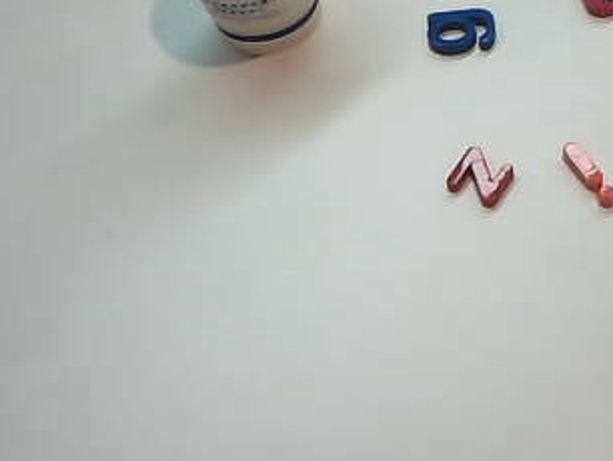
From where the picture was taken, the spot at pixel [305, 395] is about 35 centimetres away.
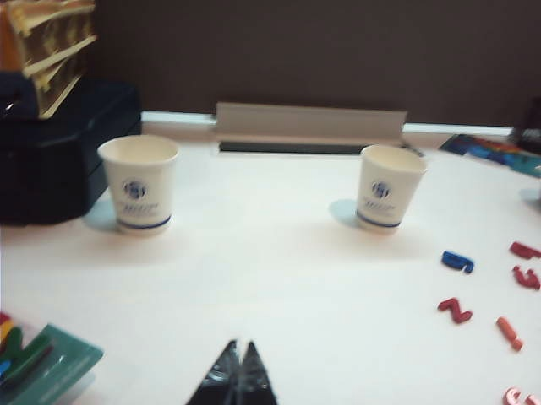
From where the picture was taken, the spot at pixel [360, 322] is about 32 centimetres away.
